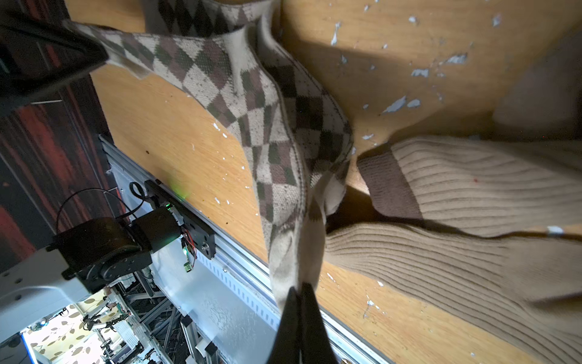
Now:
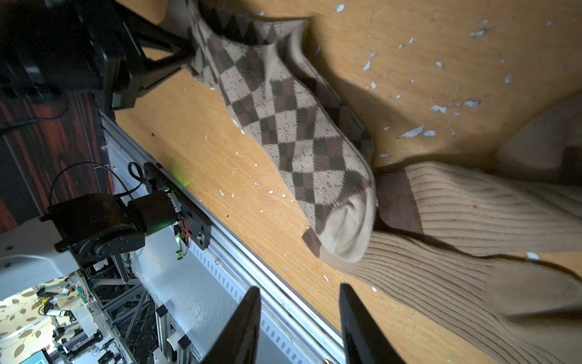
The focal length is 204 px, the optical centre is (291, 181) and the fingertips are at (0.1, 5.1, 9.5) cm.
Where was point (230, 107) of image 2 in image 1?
[208, 111]
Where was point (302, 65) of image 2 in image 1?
[275, 52]
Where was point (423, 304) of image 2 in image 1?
[434, 295]
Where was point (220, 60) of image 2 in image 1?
[177, 61]
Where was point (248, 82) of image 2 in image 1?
[214, 79]
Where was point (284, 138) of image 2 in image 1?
[255, 140]
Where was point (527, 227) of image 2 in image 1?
[541, 197]
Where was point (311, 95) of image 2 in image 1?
[275, 89]
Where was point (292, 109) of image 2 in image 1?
[261, 106]
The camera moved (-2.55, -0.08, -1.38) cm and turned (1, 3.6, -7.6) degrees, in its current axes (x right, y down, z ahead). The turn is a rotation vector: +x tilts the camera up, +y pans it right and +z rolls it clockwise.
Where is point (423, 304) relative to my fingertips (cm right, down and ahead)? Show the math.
Match in image 1: (434, 295)
Lens distortion: small
Without the rotation = (434, 295) rotated by (-1, -3.6, 7.6) degrees = (401, 312)
Parallax in x = 401 - 423 = -22 px
Pixels from centre = 401 - 291 = 110 px
Depth = (focal length * move right - pixels from centre * move ahead) / parallax = (204 * (-2.55) - 110 * (-1.38)) / (-22) = (-520.2 - (-151.8)) / (-22) = -368.4 / (-22) = 16.7 cm
Right of the camera ≈ 10.8 cm
Down from the camera ≈ 9.4 cm
From the fingertips = (right, down, depth) - fingertips = (10.8, 9.4, 16.7) - (0.1, 5.1, 9.5) = (10.7, 4.3, 7.2) cm
Between the fingers? no
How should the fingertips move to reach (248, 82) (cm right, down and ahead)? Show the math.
Match in image 1: (214, 79)
Lens distortion: small
Without the rotation = (214, 79) rotated by (-1, -3.6, 7.6) degrees = (214, 71)
Parallax in x = 214 - 248 = -34 px
Pixels from centre = 214 - 291 = -77 px
Depth = (focal length * move right - pixels from centre * move ahead) / parallax = (204 * (-2.55) - (-77) * (-1.38)) / (-34) = (-520.2 - 106.26) / (-34) = -626.46 / (-34) = 18.4 cm
Right of the camera ≈ -3.9 cm
Down from the camera ≈ -8.3 cm
From the fingertips = (right, down, depth) - fingertips = (-3.9, -8.3, 18.4) - (0.1, 5.1, 9.5) = (-4.0, -13.4, 8.9) cm
Between the fingers? no
